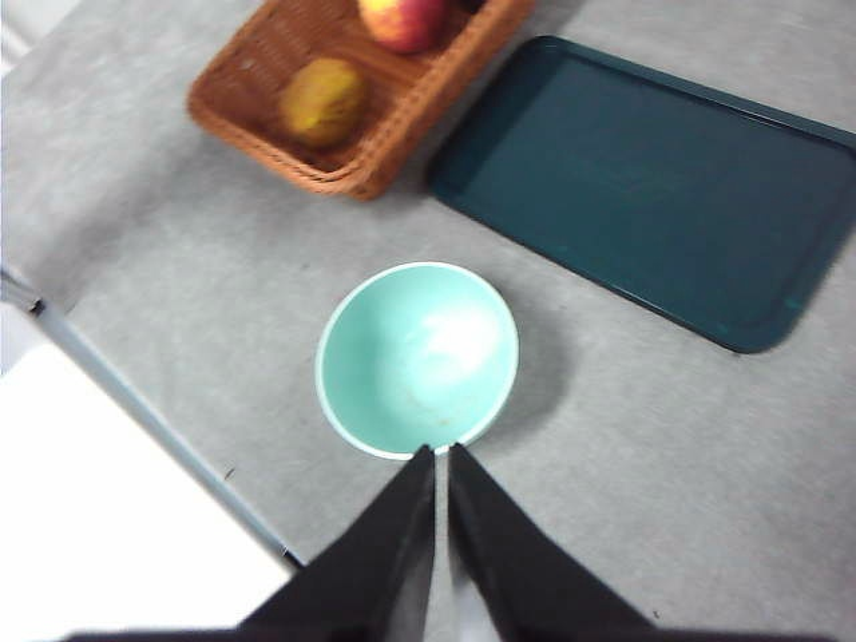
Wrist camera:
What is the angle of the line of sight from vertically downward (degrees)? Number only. 28
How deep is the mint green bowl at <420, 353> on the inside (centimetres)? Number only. 4.8
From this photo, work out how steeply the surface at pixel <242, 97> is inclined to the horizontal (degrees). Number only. 66
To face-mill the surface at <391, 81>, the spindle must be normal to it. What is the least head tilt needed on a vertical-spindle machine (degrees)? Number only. 3
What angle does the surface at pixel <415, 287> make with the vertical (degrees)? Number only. 23
